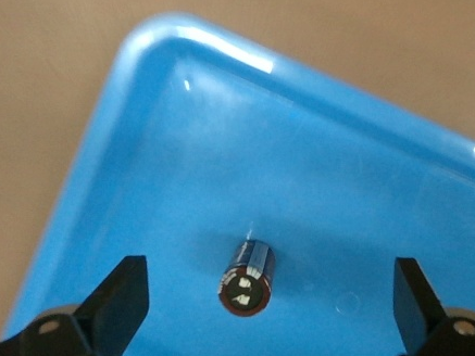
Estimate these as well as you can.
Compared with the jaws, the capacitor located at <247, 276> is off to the left.
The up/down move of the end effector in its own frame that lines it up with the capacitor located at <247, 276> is 0.026 m down.
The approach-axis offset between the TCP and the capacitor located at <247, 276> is 0.059 m.
